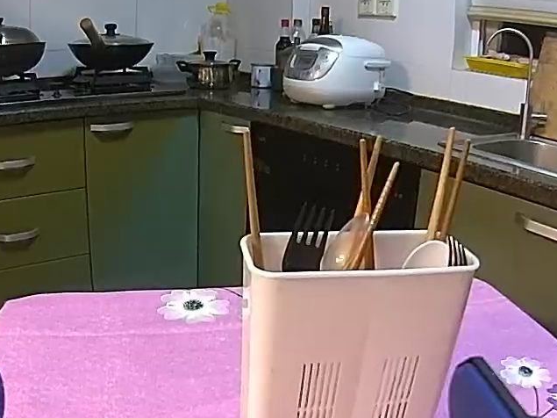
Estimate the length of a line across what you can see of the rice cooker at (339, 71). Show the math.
Real span ≈ 29.5 cm
Endpoints: (286, 63), (383, 79)
Span in the image = √((383 − 286)² + (79 − 63)²) = 98 px
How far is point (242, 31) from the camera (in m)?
2.237
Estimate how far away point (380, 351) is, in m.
0.315
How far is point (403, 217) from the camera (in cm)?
112.8
